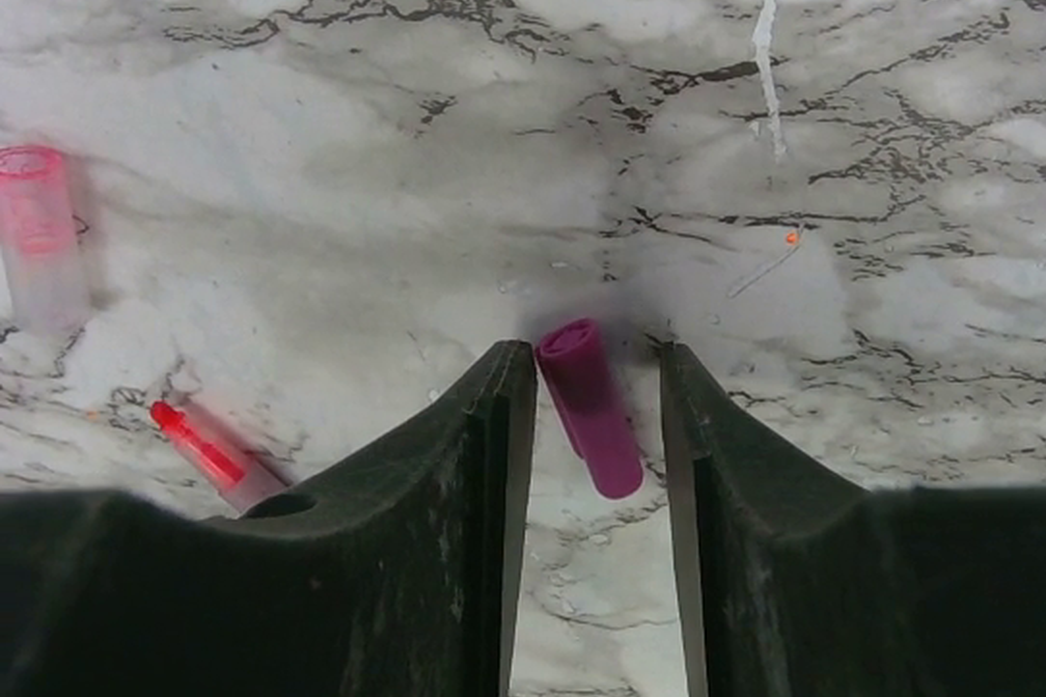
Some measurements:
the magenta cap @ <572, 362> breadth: 12 mm.
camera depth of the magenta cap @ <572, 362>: 146 mm.
